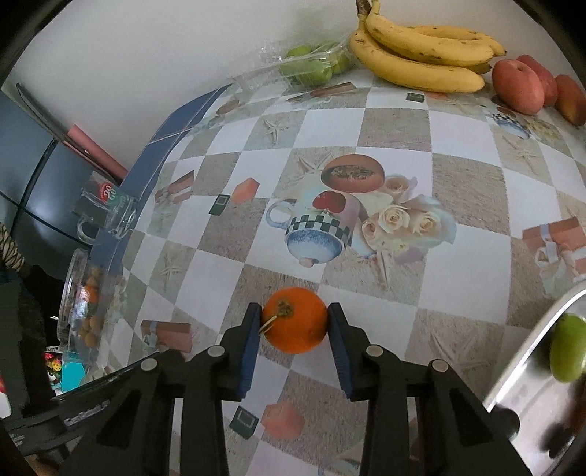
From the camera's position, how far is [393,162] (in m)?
0.159

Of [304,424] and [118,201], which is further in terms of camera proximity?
[118,201]

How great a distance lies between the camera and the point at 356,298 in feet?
0.449

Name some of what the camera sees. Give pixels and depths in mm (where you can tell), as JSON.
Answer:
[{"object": "glass mug", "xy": [109, 211]}, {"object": "metal bowl", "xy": [521, 370]}, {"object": "green fruit", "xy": [567, 347]}, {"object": "clear fruit container", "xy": [80, 293]}, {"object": "short stem", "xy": [266, 324], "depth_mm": 109}]

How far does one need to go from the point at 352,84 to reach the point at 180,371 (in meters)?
0.328

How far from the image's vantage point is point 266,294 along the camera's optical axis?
16.4cm

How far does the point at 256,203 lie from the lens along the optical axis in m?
0.202

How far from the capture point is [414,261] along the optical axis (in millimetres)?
129

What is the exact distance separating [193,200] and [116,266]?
204mm

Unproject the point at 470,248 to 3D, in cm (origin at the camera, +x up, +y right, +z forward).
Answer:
(0.3, 11.8, 11.4)

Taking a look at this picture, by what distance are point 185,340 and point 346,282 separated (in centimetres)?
15.2

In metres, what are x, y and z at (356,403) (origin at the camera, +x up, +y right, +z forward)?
(-0.093, 0.040, 0.111)

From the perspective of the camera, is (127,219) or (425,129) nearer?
(425,129)

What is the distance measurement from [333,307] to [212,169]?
0.744 ft

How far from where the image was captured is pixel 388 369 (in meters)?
0.065

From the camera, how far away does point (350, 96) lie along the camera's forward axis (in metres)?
0.210

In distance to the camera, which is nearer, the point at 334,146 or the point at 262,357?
the point at 262,357

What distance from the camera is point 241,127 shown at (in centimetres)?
26.2
